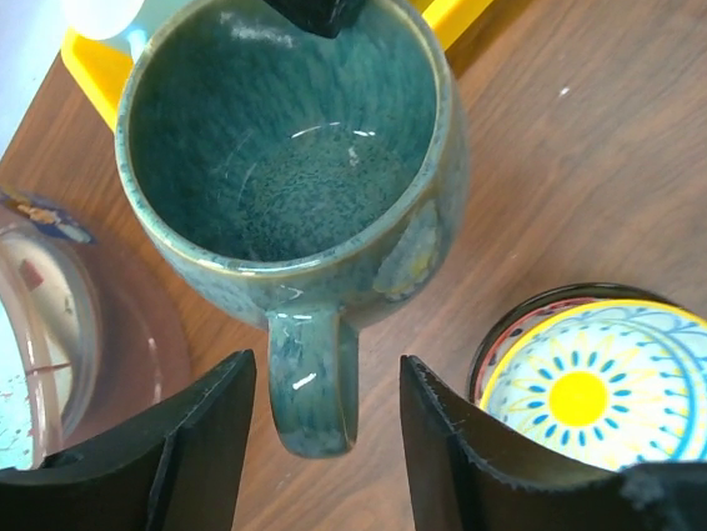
| pixel 476,256 depth | 13.0 inches |
| depth at pixel 335,228 | 6.8 inches |
| measured depth of pixel 685,158 | 11.2 inches |
| distance pixel 222,442 to pixel 538,195 | 10.6 inches |
| camera distance difference pixel 346,340 vs pixel 222,442 | 0.8 inches |
| pixel 495,143 distance from lens | 12.9 inches |
| measured depth of pixel 538,195 | 12.4 inches |
| spatial distance pixel 495,143 to pixel 335,228 | 7.7 inches |
